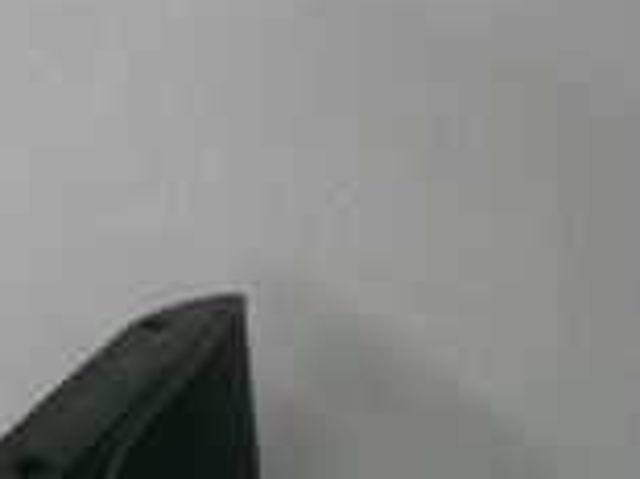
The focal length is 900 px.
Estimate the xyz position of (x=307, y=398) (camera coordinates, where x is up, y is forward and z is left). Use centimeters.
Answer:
(-2.0, 11.2, 0.1)

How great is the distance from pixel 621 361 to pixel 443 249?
0.027 meters

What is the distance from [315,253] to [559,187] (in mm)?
33

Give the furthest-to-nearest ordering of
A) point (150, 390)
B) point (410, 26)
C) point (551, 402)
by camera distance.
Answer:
point (410, 26) → point (551, 402) → point (150, 390)

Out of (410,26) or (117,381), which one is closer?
(117,381)

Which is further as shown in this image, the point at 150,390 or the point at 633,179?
the point at 633,179

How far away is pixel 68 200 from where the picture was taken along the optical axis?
0.129 metres

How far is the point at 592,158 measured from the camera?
0.116 m

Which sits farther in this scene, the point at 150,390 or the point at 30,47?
the point at 30,47

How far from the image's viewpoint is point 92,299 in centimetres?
12.3

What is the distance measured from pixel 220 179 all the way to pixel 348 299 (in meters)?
0.025

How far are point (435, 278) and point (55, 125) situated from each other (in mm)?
57

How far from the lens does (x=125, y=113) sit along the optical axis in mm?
133

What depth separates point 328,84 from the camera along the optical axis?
12.8cm

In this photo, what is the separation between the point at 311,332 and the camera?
0.115 metres

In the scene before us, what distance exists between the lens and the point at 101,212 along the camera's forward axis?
12.7 cm

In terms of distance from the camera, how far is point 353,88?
0.127 meters

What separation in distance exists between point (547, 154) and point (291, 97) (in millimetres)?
36

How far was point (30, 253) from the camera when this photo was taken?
0.417ft

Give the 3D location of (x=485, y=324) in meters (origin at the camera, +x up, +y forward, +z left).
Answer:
(-0.011, 0.111, -0.021)

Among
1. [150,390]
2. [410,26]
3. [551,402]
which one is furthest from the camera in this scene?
[410,26]

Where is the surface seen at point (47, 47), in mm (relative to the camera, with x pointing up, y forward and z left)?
(27, 140, 37)

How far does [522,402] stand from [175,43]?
0.233ft
